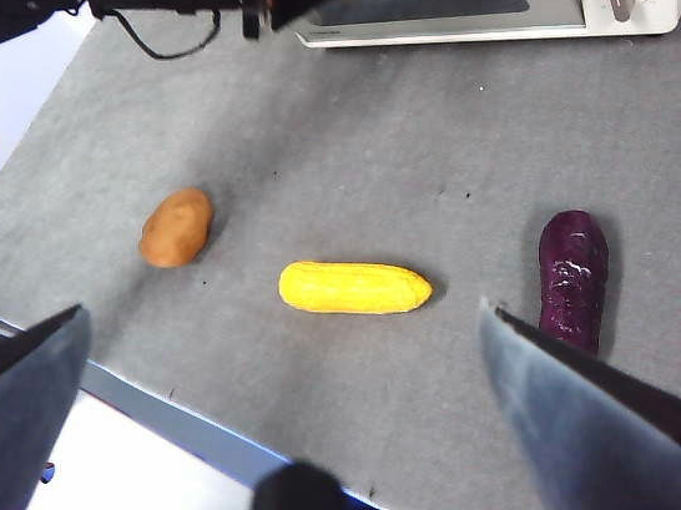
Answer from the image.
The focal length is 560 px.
Sweeping your eyes left to right across the picture, which one do you see second, the eggplant or the corn?
Answer:
the eggplant
When the eggplant is dragged toward the photo's centre, which side of it leads, left or right?
Answer:
left
